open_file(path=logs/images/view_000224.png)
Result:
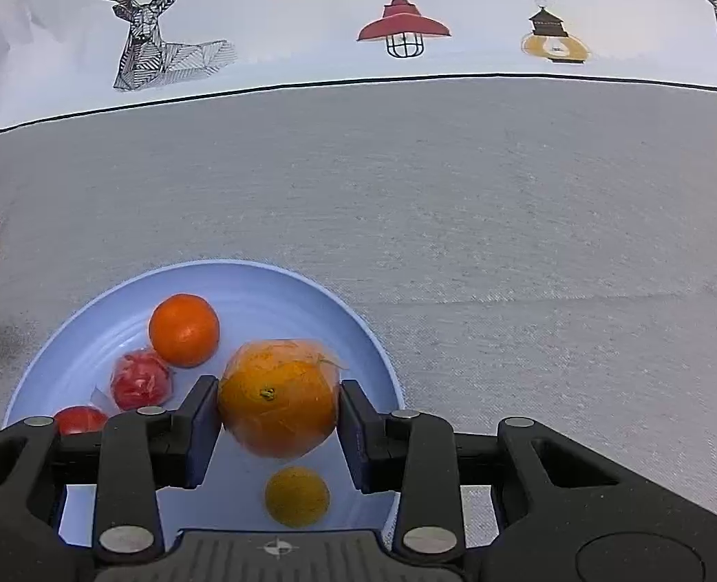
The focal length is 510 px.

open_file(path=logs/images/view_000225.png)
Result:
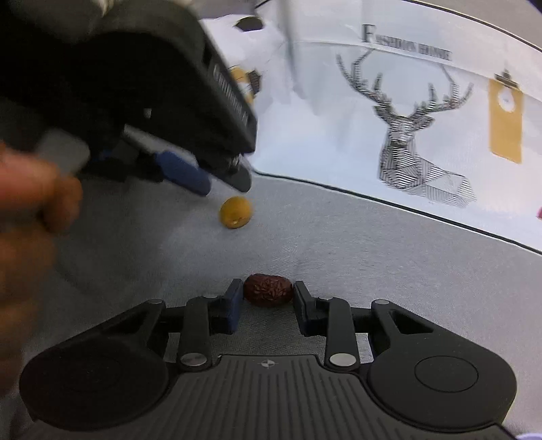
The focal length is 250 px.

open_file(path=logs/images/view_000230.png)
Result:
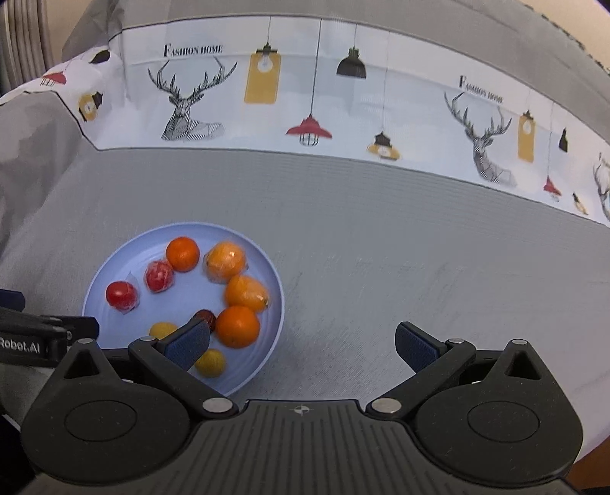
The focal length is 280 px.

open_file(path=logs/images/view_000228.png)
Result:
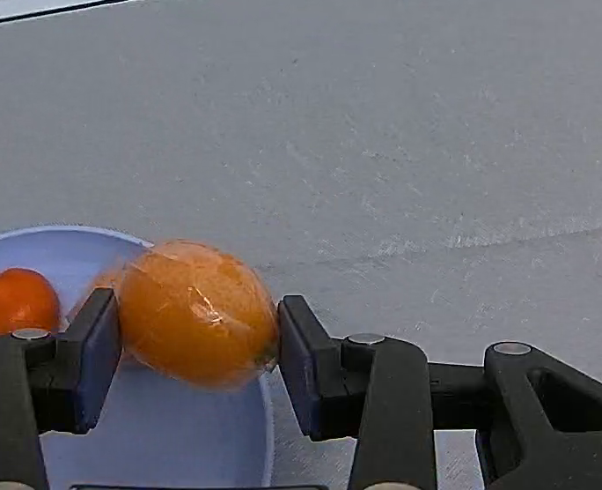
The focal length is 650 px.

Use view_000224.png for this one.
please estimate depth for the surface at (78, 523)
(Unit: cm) 19.1 cm
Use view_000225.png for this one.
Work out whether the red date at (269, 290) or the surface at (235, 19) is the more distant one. The surface at (235, 19)
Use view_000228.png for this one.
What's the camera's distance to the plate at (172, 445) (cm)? 24.9 cm
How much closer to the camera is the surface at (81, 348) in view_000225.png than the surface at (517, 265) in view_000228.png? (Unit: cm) 23.4 cm
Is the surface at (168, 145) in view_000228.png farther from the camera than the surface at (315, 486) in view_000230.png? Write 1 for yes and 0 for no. 1
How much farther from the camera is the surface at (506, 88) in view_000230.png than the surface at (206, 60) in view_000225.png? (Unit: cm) 39.1 cm
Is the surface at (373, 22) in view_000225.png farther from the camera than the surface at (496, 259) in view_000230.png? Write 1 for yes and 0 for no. 0
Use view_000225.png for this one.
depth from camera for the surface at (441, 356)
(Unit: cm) 4.9 cm
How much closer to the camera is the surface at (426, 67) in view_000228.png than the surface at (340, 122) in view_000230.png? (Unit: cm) 14.9 cm
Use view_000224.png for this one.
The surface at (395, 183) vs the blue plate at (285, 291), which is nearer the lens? The blue plate at (285, 291)
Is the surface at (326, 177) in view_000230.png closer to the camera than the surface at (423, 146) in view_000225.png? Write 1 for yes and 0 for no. 0
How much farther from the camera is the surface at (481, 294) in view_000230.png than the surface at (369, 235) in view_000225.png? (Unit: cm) 9.6 cm
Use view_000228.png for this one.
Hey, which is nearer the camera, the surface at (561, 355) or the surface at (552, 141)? The surface at (561, 355)
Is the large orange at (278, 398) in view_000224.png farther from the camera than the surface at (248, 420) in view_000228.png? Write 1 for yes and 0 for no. 0
